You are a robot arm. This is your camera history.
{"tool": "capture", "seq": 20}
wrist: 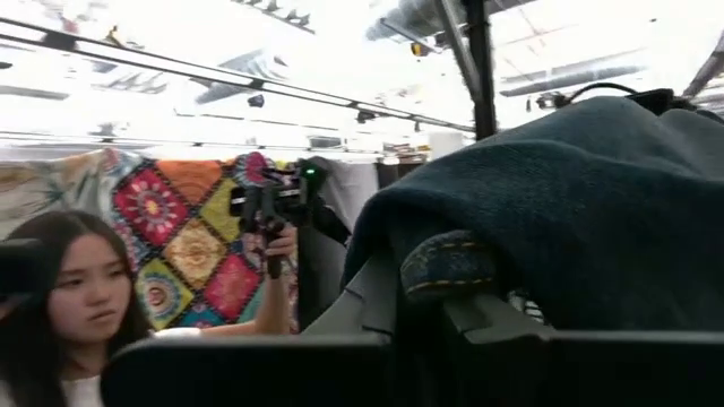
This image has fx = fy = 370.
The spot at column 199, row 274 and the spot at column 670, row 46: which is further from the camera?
the spot at column 670, row 46
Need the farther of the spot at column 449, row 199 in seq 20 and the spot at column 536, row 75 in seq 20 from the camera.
the spot at column 536, row 75 in seq 20
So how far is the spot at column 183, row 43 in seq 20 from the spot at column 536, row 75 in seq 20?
3.60 m
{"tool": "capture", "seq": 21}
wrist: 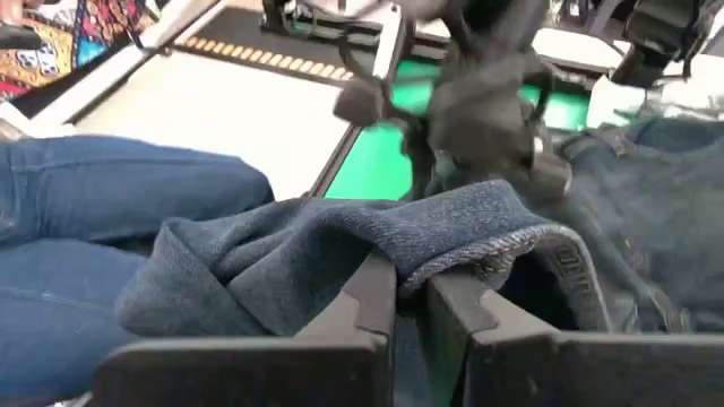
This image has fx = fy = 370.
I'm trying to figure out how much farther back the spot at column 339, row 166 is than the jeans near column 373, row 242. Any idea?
0.41 m
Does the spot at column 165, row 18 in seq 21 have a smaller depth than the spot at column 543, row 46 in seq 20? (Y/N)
Y
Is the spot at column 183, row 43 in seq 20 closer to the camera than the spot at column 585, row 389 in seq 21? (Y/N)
N
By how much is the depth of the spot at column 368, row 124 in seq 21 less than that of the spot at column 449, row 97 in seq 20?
3.89 m
